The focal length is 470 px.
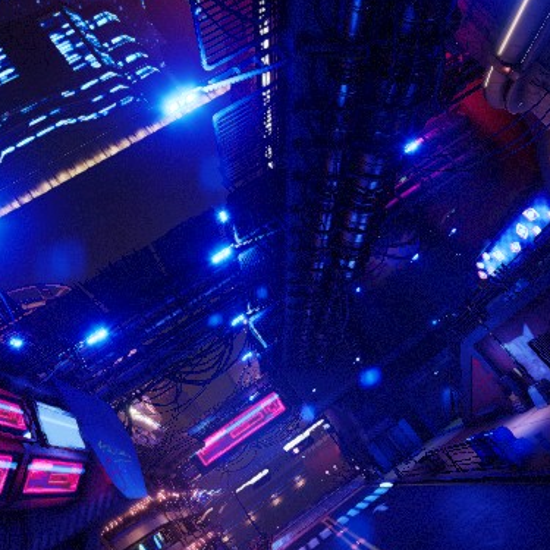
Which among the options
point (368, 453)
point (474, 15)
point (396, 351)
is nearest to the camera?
point (474, 15)

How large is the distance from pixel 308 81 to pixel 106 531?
102 feet

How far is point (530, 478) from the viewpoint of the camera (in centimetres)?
1357

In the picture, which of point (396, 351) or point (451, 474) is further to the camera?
point (396, 351)

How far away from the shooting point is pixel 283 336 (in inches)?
1289

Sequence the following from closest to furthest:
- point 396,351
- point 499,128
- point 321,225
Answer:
point 321,225 → point 499,128 → point 396,351

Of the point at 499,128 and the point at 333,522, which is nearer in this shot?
the point at 333,522

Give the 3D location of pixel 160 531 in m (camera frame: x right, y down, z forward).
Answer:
(-8.56, 19.29, 32.82)

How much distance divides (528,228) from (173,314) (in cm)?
2656

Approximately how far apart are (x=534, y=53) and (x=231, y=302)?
20603 millimetres

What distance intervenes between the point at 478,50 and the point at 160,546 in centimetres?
3623

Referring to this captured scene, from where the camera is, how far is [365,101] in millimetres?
13782

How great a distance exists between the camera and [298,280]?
967 inches

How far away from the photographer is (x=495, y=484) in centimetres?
1555

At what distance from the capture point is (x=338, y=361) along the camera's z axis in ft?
131

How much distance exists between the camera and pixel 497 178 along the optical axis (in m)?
35.2

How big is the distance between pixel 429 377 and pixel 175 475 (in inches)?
1132

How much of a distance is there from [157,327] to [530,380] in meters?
21.7

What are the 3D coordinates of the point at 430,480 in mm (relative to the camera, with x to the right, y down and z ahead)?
(7982, 10540, 22562)

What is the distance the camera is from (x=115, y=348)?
2943 cm

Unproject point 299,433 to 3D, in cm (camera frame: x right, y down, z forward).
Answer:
(240, 1509, 4253)

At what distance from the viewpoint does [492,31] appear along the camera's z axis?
22262 millimetres

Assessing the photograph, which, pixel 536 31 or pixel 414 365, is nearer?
pixel 536 31
